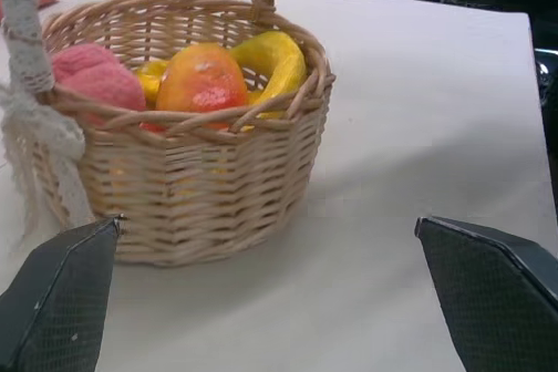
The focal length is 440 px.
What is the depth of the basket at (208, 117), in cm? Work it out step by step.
Actual size ≈ 15.7 cm
Edge pixels: (23, 89), (320, 135)
Size in the image = √((320 − 23)² + (135 − 89)²) = 301 px
Depth = focal length × actual size / size in the image = 440 × 15.7 / 301 = 23.0 cm
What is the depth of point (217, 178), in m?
0.216
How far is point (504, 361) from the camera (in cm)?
7.2
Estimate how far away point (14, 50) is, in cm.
20.0
